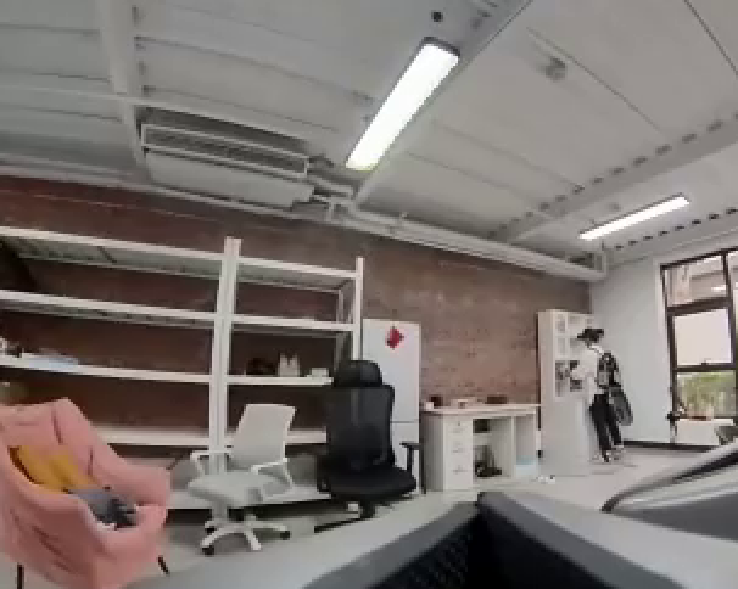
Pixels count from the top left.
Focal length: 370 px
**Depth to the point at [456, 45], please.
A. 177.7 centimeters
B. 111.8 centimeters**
A

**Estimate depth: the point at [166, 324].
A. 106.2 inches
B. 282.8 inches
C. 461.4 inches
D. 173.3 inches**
A

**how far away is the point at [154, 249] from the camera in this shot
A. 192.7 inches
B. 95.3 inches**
B

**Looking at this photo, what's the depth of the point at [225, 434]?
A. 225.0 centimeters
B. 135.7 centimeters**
A

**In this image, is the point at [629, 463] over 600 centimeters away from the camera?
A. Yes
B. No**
B

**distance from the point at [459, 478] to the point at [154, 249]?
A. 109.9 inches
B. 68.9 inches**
A

